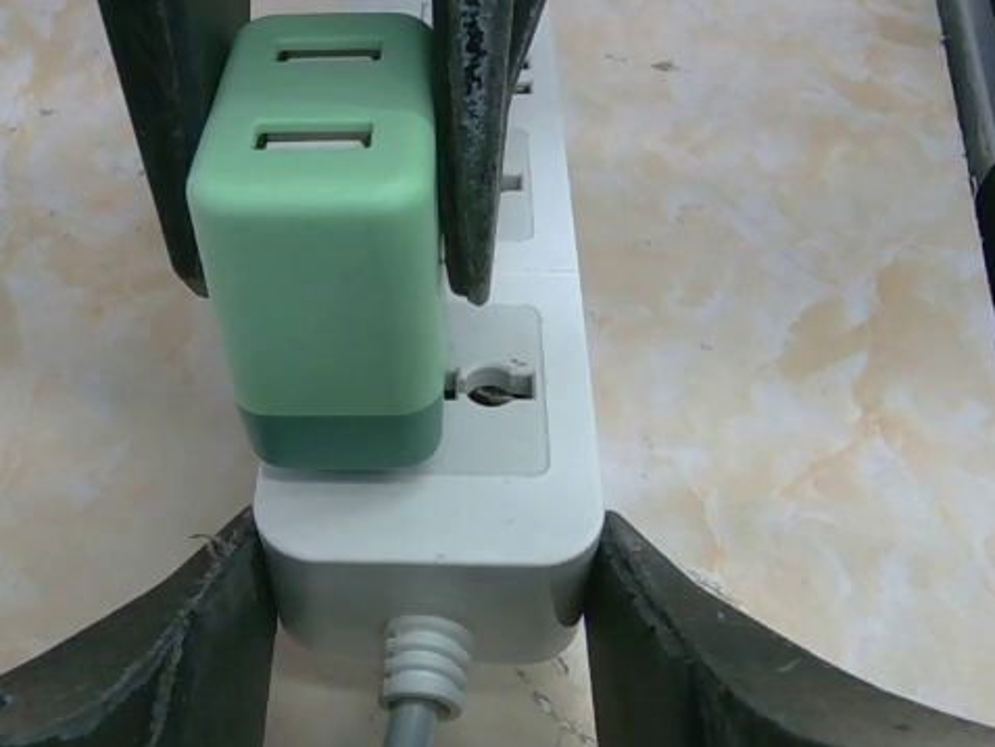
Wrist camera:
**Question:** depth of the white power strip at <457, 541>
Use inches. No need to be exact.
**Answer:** 5 in

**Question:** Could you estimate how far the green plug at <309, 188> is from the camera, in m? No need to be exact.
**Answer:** 0.09 m

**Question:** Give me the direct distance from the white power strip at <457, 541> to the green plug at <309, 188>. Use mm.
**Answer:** 52 mm

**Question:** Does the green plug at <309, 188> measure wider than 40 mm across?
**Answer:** No

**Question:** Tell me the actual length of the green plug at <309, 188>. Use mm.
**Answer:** 55 mm

